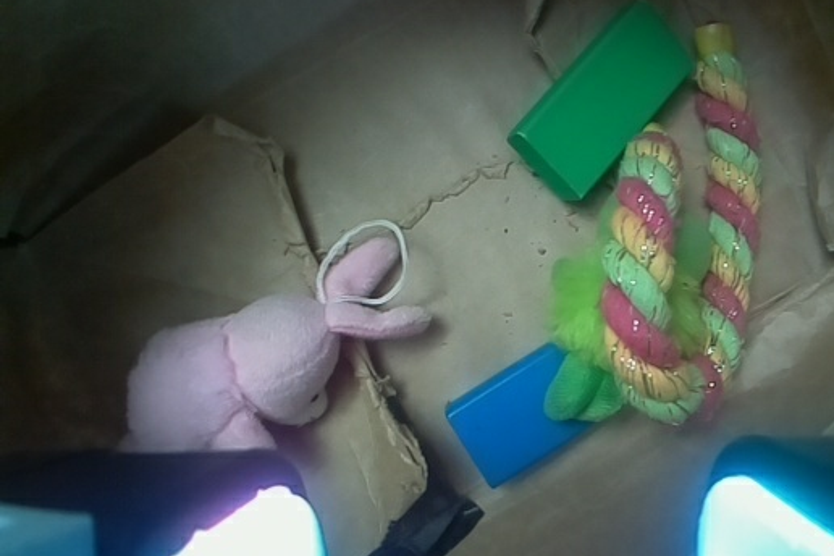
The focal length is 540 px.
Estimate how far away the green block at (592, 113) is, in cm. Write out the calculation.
True size ≈ 6.4 cm
Edges: (539, 173), (668, 30)
Size in pixels = √((668 − 539)² + (173 − 30)²) = 193 px
Depth = focal length × true size / size in pixels = 540 × 6.4 / 193 = 17.9 cm
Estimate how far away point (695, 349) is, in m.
0.154
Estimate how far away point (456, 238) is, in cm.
19.0
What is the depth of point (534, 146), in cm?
16.4
